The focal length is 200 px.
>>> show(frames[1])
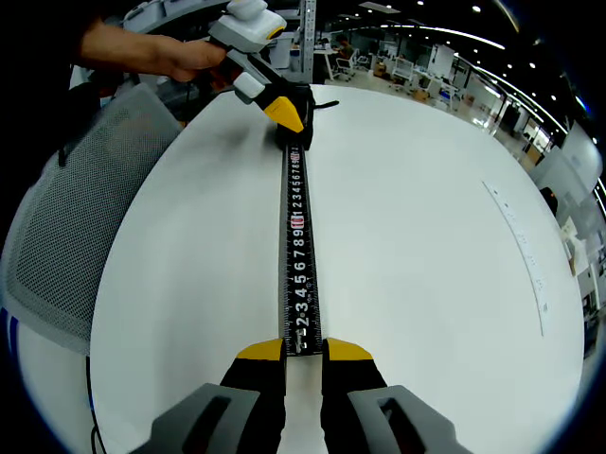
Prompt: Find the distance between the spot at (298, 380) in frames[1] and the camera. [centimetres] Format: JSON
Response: {"answer_cm": 11.2}

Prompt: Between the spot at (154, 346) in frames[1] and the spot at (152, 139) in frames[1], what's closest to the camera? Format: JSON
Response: {"answer": "spot at (154, 346) in frames[1]"}

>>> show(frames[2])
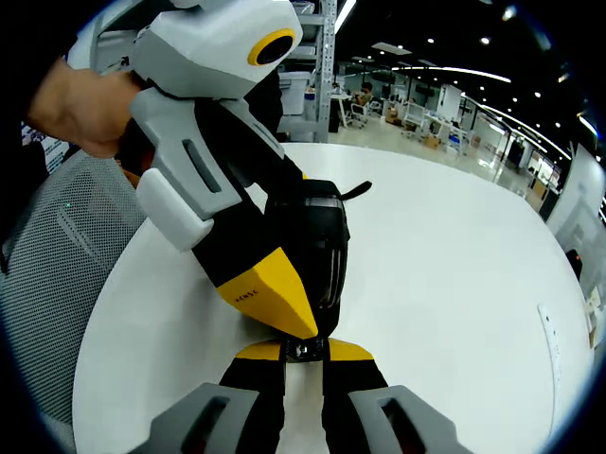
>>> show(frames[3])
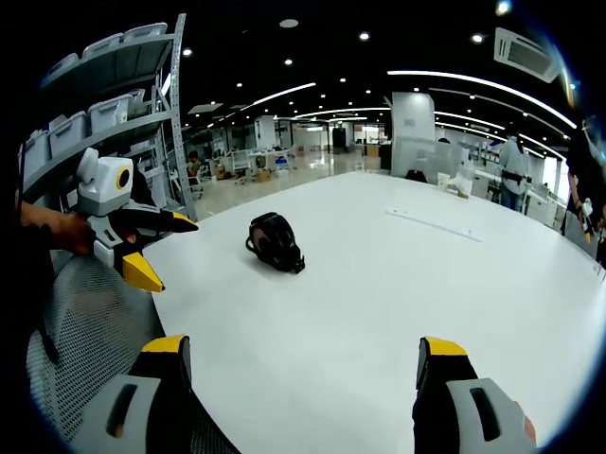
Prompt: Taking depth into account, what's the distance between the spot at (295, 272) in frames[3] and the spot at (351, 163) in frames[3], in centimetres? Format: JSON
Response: {"answer_cm": 523.6}

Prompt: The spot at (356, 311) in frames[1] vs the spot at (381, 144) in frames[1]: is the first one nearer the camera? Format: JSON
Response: {"answer": true}

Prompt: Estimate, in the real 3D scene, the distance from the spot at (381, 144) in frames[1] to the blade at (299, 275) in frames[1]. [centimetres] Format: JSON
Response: {"answer_cm": 25.4}

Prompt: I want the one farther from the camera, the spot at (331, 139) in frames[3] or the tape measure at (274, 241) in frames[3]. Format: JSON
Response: {"answer": "spot at (331, 139) in frames[3]"}

